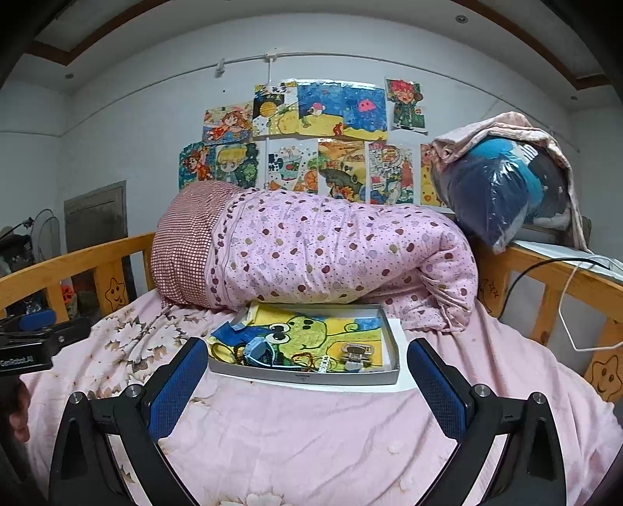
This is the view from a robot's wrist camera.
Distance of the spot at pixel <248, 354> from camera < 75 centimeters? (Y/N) Y.
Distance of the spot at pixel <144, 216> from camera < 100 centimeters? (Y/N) N.
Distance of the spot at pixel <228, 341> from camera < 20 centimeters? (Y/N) N.
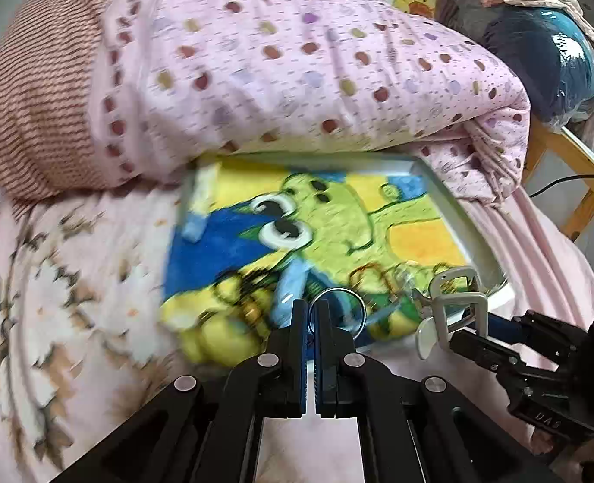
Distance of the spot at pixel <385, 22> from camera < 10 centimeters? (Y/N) N.
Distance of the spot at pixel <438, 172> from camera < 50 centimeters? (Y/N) Y.
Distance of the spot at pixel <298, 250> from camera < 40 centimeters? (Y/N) Y.
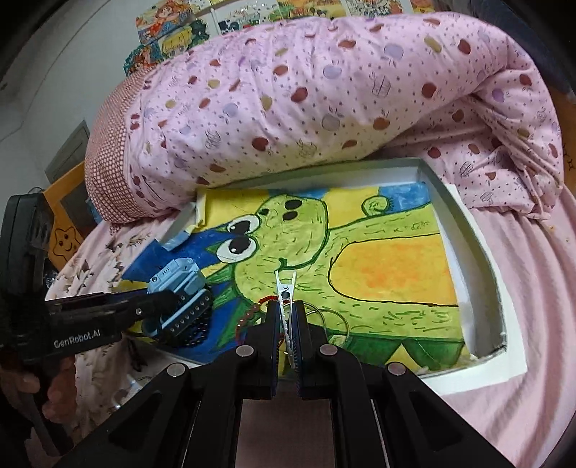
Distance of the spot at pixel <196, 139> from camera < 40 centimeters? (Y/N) Y.
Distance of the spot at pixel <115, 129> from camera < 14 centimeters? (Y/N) N.
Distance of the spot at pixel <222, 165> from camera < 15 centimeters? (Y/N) N.
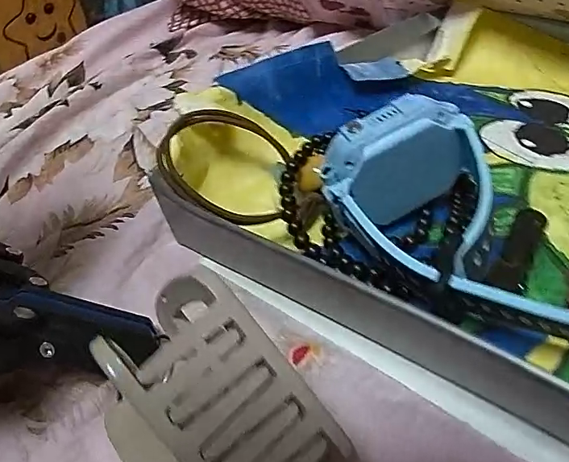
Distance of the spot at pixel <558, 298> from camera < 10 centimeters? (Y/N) N.
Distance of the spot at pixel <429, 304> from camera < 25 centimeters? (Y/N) Y.
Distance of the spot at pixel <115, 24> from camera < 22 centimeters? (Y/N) N.
